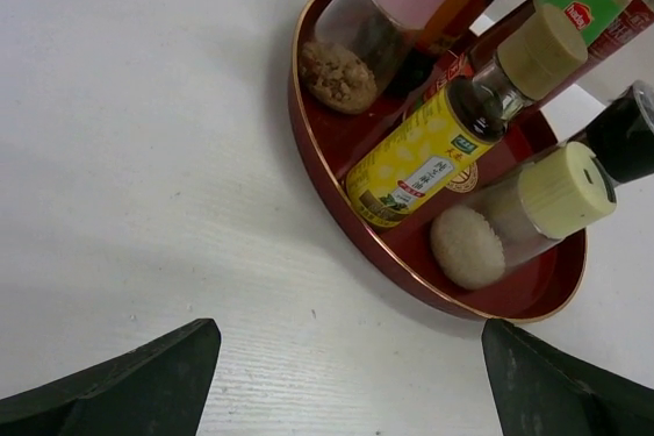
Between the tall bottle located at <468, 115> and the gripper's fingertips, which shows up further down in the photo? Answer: the gripper's fingertips
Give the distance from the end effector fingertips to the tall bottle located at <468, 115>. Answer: about 118 mm
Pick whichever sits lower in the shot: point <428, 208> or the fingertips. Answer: the fingertips
